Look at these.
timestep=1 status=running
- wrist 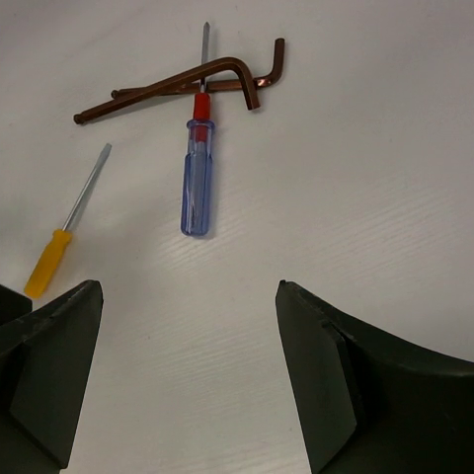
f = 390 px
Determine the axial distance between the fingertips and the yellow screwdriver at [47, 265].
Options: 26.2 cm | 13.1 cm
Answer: 13.1 cm
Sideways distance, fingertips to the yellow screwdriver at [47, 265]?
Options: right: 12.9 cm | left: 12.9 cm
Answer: left: 12.9 cm
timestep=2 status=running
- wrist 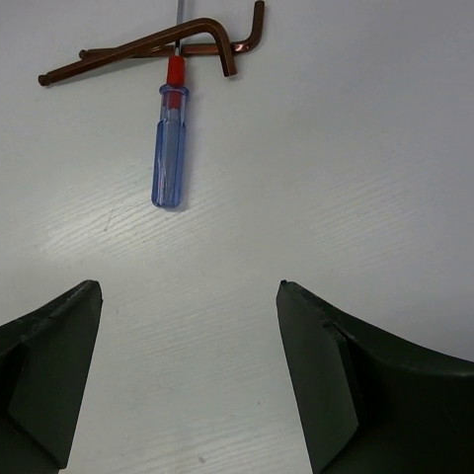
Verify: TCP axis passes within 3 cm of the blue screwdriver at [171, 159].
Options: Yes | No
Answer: No
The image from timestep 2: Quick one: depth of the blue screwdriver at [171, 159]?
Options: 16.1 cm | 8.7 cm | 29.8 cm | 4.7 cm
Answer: 29.8 cm
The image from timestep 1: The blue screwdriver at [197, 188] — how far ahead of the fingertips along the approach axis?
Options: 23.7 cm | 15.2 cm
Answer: 15.2 cm
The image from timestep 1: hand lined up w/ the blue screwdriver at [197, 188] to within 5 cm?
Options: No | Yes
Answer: No
